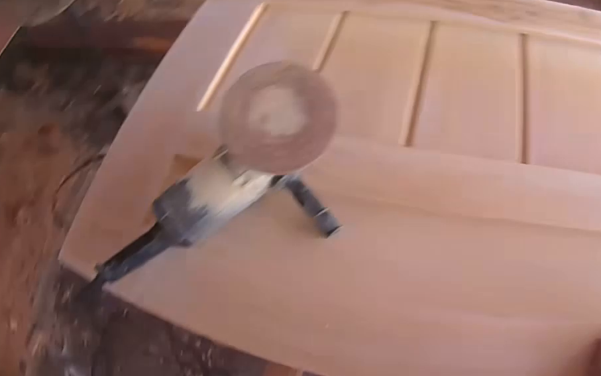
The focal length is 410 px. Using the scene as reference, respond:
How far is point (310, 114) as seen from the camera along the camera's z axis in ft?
1.902

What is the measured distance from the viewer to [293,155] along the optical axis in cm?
57.8

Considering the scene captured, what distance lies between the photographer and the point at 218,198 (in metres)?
0.627

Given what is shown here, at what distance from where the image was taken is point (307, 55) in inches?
33.88

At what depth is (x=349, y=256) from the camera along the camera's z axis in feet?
2.018

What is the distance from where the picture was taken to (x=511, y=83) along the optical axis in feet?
2.356

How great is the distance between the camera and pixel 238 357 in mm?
1439

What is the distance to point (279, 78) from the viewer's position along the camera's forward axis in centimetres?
60.5

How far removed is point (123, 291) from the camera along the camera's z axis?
691mm
